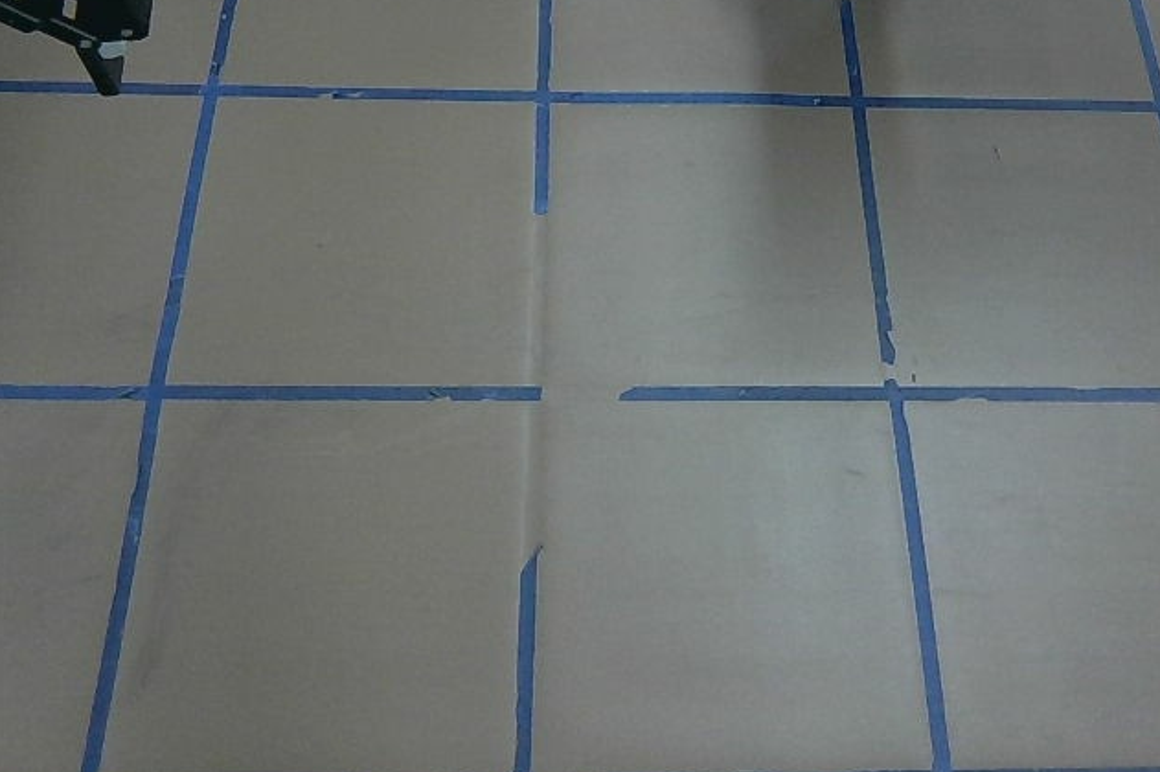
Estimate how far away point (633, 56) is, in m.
0.993
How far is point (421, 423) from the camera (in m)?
0.837
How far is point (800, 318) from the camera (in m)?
0.890
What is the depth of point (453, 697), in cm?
75.3
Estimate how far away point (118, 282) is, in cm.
87.5
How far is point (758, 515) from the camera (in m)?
0.823
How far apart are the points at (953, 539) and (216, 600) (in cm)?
45.9
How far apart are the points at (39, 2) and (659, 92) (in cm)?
54.2
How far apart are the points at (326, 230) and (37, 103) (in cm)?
24.4
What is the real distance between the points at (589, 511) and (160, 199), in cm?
37.9
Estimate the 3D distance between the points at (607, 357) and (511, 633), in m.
0.191
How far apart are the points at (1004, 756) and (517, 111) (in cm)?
54.0
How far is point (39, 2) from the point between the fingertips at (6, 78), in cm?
7.8
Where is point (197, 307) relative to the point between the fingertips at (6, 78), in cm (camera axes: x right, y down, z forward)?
-2.3, 12.6, 31.0
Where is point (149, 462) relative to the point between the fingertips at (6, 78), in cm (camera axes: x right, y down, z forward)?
-3.5, 22.0, 25.5
